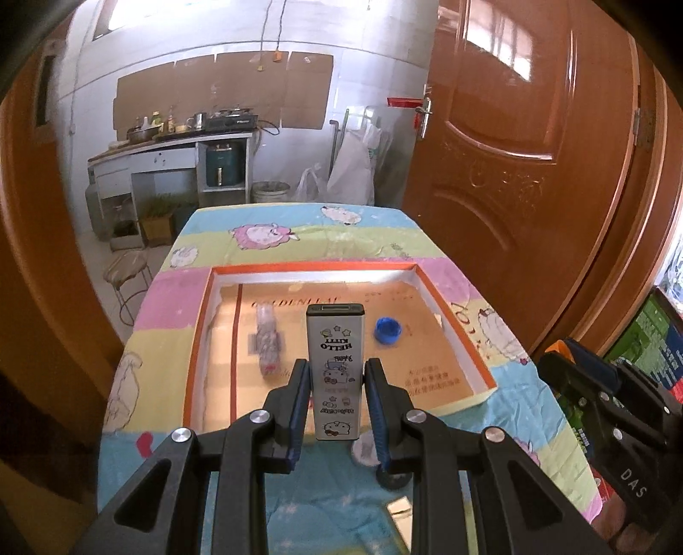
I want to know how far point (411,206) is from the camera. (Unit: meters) 1.042 meters.
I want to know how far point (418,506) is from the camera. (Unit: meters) 0.047 meters.
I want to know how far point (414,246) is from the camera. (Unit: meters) 0.514 meters.
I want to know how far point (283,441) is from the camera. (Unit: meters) 0.072 meters.
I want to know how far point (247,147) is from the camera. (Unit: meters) 1.309 meters.
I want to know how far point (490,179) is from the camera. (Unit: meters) 0.613 meters.
